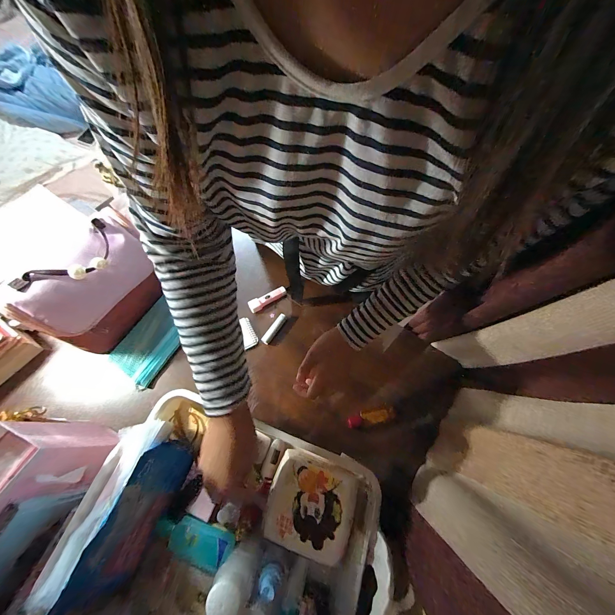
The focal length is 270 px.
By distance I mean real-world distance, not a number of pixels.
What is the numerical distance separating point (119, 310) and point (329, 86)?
0.55 m

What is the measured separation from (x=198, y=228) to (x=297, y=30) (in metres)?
0.20

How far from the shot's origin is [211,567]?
37.4 cm

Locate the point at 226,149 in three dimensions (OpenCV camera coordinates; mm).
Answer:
(-63, -123, 210)

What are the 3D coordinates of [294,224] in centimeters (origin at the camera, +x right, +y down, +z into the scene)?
(-1.3, -8.4, 27.5)

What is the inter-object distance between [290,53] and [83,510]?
1.711 ft

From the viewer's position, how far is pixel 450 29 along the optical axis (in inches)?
5.11

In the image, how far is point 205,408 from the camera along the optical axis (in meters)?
0.34

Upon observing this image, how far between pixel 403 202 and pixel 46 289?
54.3cm

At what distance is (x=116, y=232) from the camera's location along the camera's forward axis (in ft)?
1.64

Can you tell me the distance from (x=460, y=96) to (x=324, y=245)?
0.19 meters

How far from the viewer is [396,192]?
0.20 m

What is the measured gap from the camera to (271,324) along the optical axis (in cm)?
59.5

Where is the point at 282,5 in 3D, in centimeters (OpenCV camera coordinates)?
(-1.3, -15.8, 14.2)

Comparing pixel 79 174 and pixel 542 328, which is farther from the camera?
pixel 79 174

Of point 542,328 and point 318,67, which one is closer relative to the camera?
point 318,67

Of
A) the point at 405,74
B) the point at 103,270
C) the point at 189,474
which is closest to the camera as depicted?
the point at 405,74

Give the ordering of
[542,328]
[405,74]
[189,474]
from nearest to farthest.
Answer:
[405,74] < [542,328] < [189,474]

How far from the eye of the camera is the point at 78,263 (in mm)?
452

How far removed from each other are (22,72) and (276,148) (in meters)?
1.89

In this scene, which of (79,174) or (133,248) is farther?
(79,174)

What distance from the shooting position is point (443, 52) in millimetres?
136

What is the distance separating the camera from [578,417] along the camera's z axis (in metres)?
0.32
